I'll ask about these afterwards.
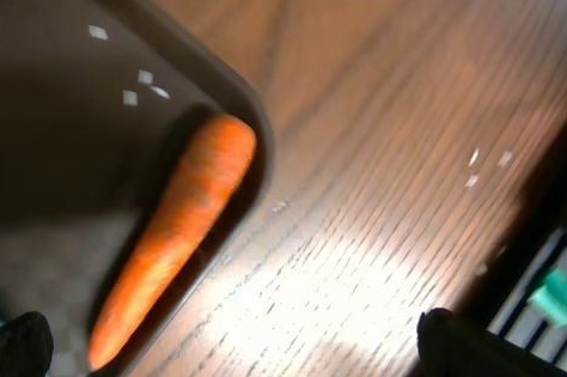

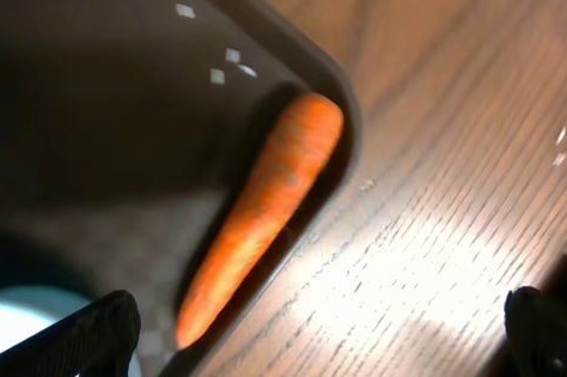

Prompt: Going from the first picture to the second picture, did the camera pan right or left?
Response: left

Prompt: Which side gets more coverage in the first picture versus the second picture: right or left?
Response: right

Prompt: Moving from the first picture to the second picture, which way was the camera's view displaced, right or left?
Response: left

